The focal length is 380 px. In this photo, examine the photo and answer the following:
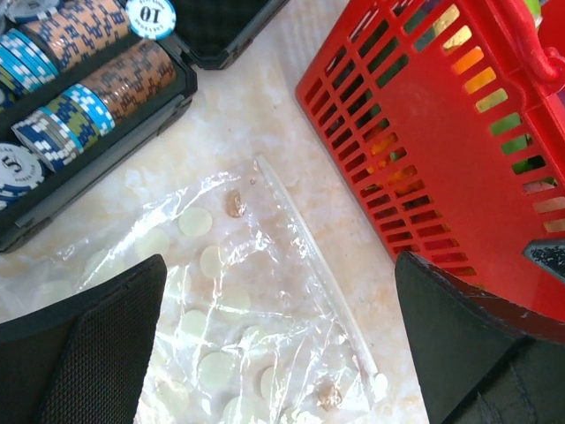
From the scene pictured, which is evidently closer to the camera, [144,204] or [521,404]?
[521,404]

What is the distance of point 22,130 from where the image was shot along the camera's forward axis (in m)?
0.245

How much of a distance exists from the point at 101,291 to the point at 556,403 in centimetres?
9.9

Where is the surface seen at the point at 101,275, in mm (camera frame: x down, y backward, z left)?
(51, -304, 145)

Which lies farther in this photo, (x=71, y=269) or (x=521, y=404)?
(x=71, y=269)

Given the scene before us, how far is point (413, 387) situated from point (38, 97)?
0.438 metres

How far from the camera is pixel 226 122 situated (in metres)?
0.388

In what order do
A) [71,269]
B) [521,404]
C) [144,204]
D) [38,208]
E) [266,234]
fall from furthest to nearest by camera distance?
[266,234], [144,204], [71,269], [38,208], [521,404]

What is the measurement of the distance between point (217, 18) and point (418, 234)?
265 millimetres

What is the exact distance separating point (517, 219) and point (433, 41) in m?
0.137

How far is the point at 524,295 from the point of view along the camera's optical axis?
0.954 ft

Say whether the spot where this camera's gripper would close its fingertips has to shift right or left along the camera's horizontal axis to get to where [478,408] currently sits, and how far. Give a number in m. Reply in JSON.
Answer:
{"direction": "right", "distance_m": 0.044}

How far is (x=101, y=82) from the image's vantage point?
273mm

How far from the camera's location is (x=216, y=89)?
0.392m

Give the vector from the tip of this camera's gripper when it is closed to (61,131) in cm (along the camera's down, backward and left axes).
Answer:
(-7.3, -10.4, 14.8)

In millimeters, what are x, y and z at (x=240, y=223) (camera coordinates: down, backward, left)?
(11, -367, 40)

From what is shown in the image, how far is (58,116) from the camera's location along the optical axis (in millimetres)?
254

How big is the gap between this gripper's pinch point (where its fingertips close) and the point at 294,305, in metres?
0.234

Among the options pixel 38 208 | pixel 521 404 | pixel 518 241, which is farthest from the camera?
pixel 518 241

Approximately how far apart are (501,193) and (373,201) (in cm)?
15.4

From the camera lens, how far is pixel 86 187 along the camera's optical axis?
295mm

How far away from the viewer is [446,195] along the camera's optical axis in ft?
1.018

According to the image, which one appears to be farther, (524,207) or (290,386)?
(290,386)

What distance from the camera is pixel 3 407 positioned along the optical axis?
63 millimetres

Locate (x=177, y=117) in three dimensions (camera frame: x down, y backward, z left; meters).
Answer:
(-0.085, -0.341, 0.094)

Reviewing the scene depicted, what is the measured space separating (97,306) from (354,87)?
315 millimetres

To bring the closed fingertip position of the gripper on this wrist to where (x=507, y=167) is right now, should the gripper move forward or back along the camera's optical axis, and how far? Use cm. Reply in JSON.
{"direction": "forward", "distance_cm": 10.7}
